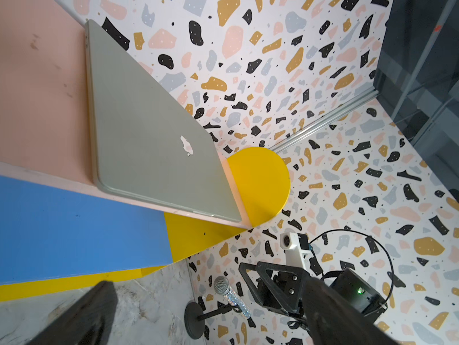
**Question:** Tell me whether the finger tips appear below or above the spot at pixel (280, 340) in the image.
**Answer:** Above

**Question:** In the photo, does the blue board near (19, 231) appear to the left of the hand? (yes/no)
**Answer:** Yes

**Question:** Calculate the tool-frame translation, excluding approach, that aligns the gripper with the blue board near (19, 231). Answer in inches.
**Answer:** 11.8 inches left; 4.6 inches down

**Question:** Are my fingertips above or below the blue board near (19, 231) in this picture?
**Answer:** Below

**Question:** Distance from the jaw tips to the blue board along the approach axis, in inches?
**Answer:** 6.8 inches

